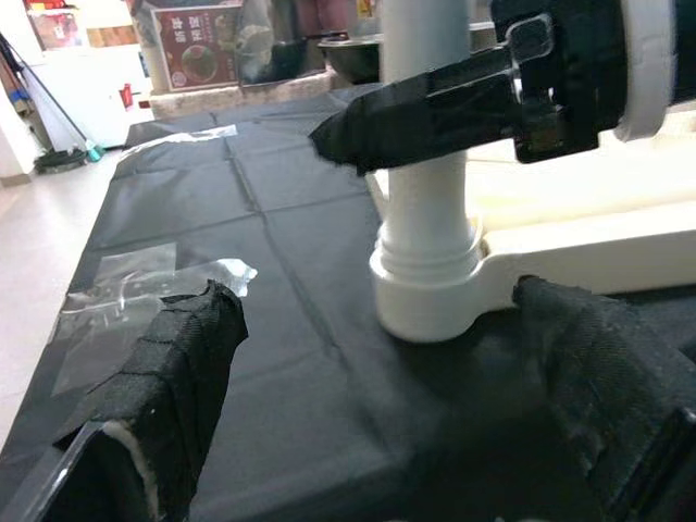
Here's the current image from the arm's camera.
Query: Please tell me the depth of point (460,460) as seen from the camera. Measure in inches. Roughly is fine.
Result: 7
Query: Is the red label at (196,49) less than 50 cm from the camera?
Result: no
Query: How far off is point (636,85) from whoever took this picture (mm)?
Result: 127
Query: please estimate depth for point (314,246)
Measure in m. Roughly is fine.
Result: 0.33
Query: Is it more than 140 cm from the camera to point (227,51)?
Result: no
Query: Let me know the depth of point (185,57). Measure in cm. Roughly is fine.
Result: 112
